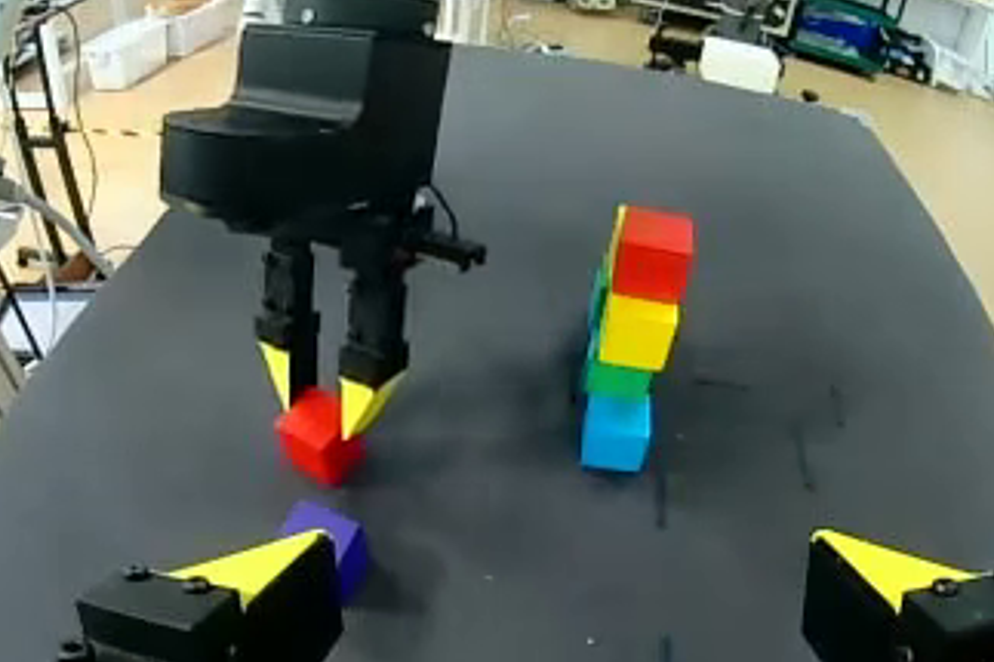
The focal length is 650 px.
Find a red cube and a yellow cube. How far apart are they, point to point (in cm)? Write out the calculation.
Red cube: pixel (653, 244), depth ≈ 27.3 cm
Yellow cube: pixel (641, 327), depth ≈ 28.8 cm
Gap across the image ≈ 3.6 cm
Depth gap = 28.8 − 27.3 = 1.5 cm
Straight-line distance = √(gap across the image² + depth gap²) = √(3.6² + 1.5²) = 3.9 cm
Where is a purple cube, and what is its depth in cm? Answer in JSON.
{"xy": [306, 512], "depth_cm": 24.2}
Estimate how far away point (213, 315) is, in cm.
35.8
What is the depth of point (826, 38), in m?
3.727
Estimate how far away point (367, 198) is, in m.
0.222
